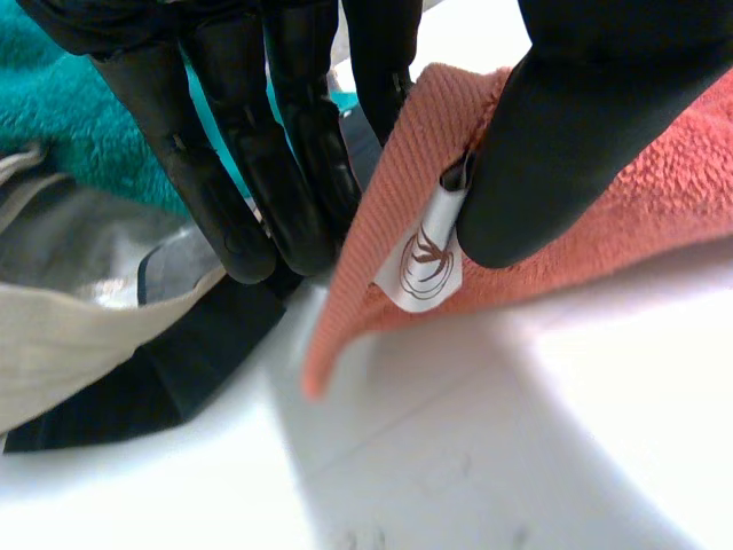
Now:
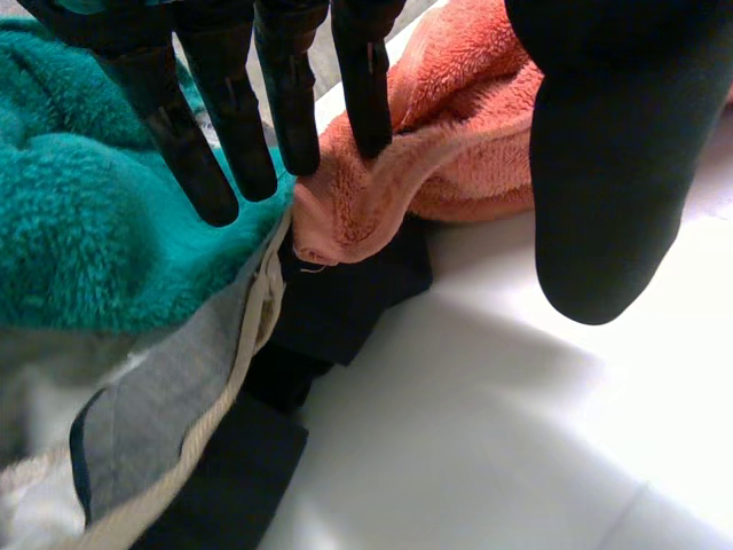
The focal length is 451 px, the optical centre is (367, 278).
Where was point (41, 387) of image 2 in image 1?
[123, 239]
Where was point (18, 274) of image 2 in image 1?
[121, 163]
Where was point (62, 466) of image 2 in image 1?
[131, 286]
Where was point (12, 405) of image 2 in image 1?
[104, 245]
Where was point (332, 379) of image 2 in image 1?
[315, 280]
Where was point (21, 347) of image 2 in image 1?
[113, 209]
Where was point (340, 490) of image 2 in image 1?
[297, 350]
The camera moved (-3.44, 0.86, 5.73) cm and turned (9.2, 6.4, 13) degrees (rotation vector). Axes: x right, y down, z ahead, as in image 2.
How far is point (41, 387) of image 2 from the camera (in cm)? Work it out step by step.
Match in image 1: (123, 239)
Lens distortion: small
Without the rotation = (123, 239) rotated by (-9.2, -6.4, -13) degrees = (57, 377)
Shift in x = 57 - 41 = 16 px
Pixels from centre = 57 - 367 = -310 px
Depth = (focal length × move right - pixels from centre × move ahead) / shift = (451 × (-3.44) - (-310) × 5.73) / 16 = (-1551.44 - (-1776.3)) / 16 = 224.86 / 16 = 14.1 cm
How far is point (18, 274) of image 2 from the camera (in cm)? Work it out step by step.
Match in image 1: (121, 163)
Lens distortion: small
Without the rotation = (121, 163) rotated by (-9.2, -6.4, -13) degrees = (44, 298)
Shift in x = 44 - 18 = 26 px
Pixels from centre = 44 - 367 = -323 px
Depth = (focal length × move right - pixels from centre × move ahead) / shift = (451 × (-3.44) - (-323) × 5.73) / 26 = (-1551.44 - (-1850.79)) / 26 = 299.35 / 26 = 11.5 cm
